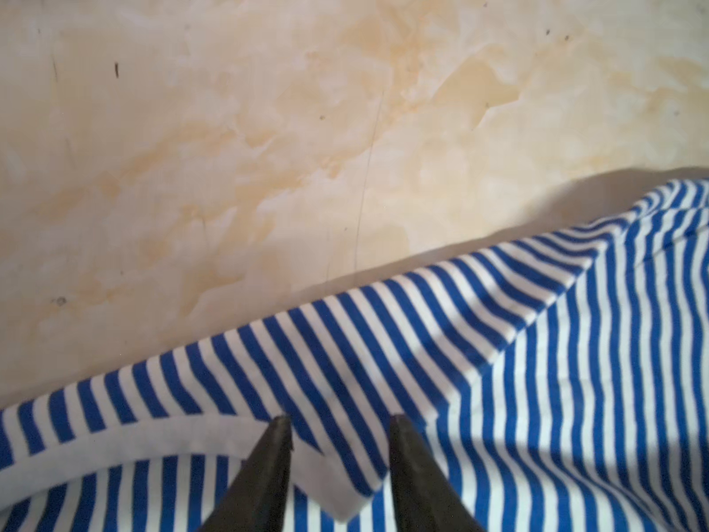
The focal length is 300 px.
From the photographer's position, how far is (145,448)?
9.5 centimetres

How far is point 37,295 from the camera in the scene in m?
0.11

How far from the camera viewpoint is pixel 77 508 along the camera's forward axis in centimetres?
9.1

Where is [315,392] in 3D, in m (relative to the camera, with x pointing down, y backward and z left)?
(0.041, -0.104, 0.014)

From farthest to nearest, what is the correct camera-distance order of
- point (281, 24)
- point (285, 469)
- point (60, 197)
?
point (281, 24) > point (60, 197) > point (285, 469)

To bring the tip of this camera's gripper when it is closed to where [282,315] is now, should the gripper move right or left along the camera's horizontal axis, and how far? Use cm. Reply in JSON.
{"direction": "left", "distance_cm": 2.2}

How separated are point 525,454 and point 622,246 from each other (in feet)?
0.30

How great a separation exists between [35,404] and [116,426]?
2.8 centimetres

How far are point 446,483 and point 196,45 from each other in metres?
0.17

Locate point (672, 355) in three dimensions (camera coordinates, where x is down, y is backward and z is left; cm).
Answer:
(3.5, -13.3, -13.2)

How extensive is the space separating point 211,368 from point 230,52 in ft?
0.41

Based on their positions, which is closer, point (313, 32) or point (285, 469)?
point (285, 469)

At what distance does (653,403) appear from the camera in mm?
129

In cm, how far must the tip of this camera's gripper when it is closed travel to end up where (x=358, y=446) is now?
1.1

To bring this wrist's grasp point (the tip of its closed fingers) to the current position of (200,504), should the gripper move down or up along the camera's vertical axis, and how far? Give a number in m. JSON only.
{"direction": "down", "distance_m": 0.023}

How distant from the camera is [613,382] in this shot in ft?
0.42

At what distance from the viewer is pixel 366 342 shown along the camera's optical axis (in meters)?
0.11

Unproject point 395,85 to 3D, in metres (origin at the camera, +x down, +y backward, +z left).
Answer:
(-0.077, -0.136, -0.018)

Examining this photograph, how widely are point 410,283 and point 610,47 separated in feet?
0.51

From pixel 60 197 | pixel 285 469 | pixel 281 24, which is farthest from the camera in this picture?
pixel 281 24

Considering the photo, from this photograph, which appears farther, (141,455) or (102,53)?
(102,53)

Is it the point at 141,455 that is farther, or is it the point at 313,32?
the point at 313,32

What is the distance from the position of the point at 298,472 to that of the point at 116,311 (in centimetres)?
8.7

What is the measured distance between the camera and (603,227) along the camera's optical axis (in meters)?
0.13

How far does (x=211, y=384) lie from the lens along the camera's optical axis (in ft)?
0.33

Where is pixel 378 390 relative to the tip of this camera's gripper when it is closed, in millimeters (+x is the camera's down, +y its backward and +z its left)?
(-9, -10, -14)

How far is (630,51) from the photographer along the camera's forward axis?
15.5 cm
